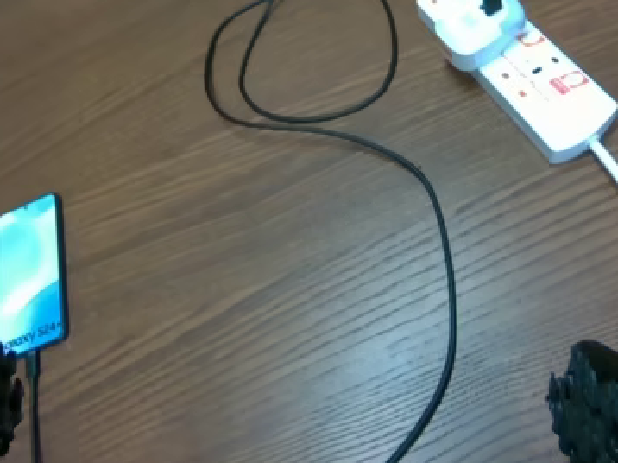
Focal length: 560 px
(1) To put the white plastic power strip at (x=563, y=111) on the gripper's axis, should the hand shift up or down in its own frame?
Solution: Down
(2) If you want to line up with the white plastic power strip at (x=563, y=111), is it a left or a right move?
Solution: Right
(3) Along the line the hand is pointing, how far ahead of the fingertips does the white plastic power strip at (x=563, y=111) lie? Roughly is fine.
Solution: Roughly 34 cm
